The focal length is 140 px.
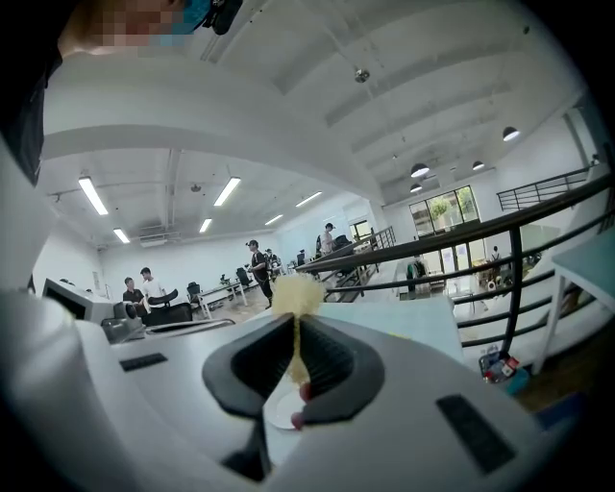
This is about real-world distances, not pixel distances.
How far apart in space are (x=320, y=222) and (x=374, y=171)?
287.3 centimetres

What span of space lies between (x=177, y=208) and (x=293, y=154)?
3897 mm

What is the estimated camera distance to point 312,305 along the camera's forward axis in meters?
0.114

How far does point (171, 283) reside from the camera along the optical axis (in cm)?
373.7

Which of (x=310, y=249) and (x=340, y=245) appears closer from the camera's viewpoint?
(x=340, y=245)

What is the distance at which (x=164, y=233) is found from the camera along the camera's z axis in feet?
11.943

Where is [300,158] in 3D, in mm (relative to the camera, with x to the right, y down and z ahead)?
(8, -1054, 1609)

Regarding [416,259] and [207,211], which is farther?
[416,259]

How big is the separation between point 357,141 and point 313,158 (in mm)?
2386

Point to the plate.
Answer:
[277,412]

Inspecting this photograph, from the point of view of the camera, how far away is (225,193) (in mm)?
2679

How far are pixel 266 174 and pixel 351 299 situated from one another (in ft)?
12.028

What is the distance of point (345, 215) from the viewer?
193.28 inches

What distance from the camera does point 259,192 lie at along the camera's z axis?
447.9 cm

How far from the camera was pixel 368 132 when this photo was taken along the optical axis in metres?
2.864

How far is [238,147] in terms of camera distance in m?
1.096

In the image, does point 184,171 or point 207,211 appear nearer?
point 184,171

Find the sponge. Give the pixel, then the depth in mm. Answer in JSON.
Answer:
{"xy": [296, 293], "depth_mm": 118}

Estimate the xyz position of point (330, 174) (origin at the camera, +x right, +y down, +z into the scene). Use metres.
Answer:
(0.479, -1.112, 2.133)
